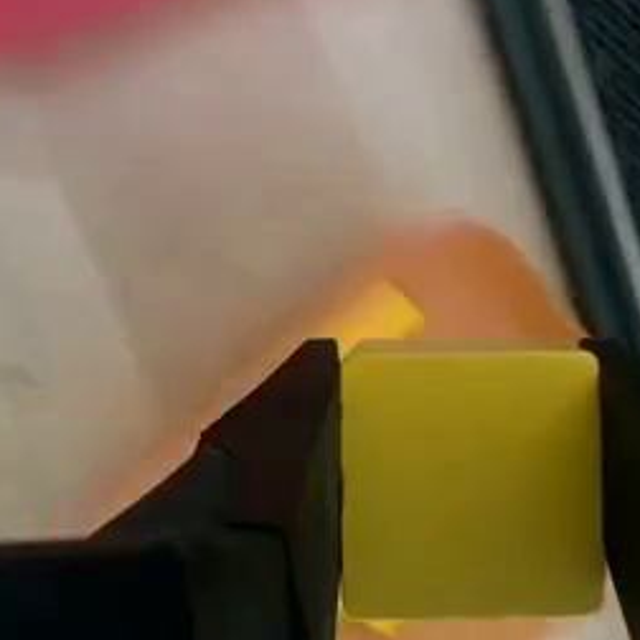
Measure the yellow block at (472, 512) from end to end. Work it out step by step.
Actual size ≈ 2.9 cm
Edges: (469, 352), (474, 616)
Apparent size = √((474 - 469)² + (616 - 352)²) = 264 px
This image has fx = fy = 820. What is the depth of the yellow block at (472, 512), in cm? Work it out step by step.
Distance from the camera = focal length · actual size / apparent size = 820 · 2.9 / 264 = 9.0 cm
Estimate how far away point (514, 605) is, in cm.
9.0
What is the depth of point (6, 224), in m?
0.276
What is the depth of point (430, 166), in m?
0.300
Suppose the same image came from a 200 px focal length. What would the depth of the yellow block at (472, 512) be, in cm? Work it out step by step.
Distance from the camera = focal length · actual size / apparent size = 200 · 2.9 / 264 = 2.2 cm
